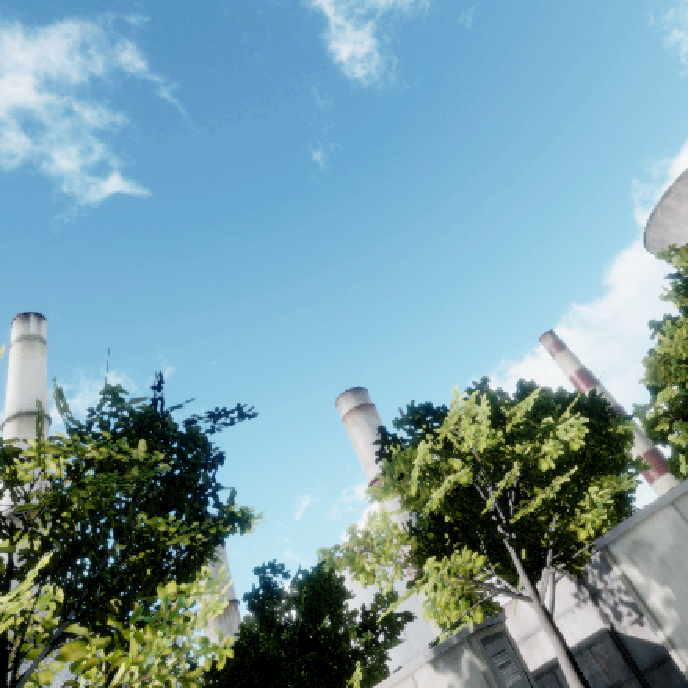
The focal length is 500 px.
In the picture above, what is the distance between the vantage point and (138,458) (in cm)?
959

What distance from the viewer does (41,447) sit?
9613 millimetres

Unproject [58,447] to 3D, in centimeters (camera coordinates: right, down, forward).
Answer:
(-466, 162, 924)

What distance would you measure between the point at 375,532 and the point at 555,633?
13.6 ft

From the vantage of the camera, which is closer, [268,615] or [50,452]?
[50,452]

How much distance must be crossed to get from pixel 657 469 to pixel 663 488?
7.97ft

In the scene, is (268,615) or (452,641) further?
(268,615)

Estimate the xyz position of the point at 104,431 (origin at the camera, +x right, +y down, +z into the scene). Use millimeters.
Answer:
(-3852, 1349, 8987)

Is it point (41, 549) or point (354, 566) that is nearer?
point (41, 549)

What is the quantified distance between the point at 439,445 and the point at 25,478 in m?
8.34

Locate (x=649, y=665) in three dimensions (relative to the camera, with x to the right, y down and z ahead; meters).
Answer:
(7.82, 8.03, 12.87)

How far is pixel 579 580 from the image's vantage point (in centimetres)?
1425

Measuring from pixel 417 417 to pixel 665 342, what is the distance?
26.8ft

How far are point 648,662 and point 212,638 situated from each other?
8155 centimetres

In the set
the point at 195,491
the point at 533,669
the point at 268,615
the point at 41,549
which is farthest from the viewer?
the point at 268,615

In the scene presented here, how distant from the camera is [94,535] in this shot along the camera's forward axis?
9.06 m

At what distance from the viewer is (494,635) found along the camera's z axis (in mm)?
12931

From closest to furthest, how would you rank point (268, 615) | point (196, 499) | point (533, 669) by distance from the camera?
point (196, 499) < point (533, 669) < point (268, 615)

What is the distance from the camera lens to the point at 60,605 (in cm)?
1204

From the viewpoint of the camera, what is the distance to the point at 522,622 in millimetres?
14949

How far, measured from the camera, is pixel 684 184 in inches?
2813

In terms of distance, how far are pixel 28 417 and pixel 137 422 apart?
2742 cm

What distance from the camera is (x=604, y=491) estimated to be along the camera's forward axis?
10953 mm
